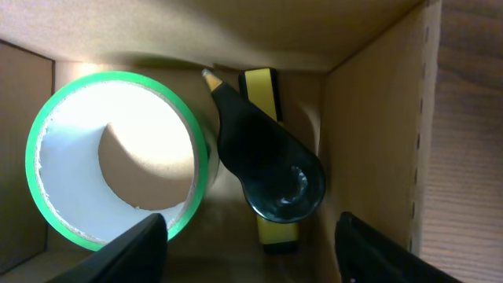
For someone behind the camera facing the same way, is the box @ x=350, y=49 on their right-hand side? yes
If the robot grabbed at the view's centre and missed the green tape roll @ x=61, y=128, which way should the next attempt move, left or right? left
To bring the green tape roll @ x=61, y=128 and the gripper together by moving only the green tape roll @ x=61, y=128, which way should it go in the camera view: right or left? right
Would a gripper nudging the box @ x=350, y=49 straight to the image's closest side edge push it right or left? right
